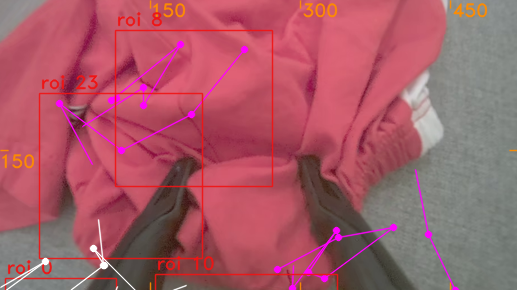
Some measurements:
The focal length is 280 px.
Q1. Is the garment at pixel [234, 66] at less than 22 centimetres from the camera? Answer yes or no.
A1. Yes

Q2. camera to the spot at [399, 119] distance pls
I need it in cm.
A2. 9.0

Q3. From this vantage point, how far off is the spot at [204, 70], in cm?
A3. 9.0

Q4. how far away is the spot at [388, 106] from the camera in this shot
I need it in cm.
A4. 9.3

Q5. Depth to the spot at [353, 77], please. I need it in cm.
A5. 9.0

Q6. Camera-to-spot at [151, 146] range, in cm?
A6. 9.8

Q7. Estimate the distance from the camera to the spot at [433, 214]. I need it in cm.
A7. 9.7

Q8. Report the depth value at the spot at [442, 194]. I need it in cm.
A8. 10.0

